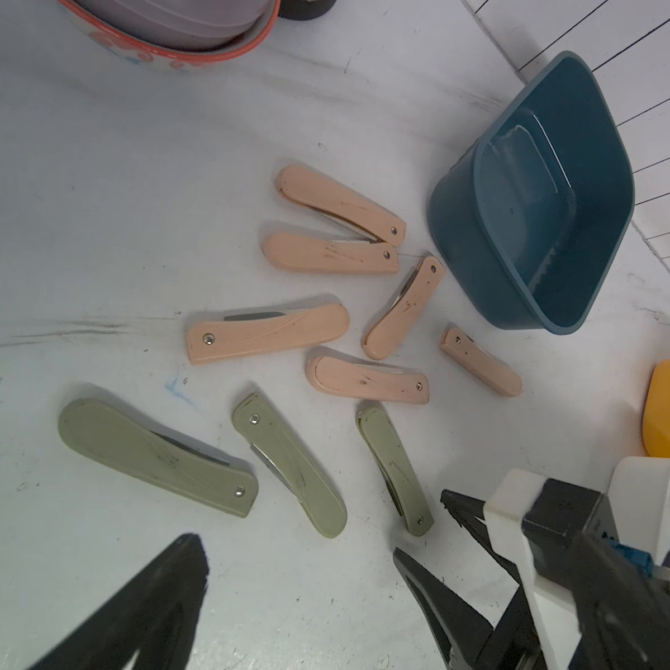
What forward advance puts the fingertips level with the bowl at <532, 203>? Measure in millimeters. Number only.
351
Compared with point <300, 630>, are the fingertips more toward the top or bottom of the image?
Top
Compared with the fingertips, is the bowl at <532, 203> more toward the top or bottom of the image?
Top
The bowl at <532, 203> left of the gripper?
No
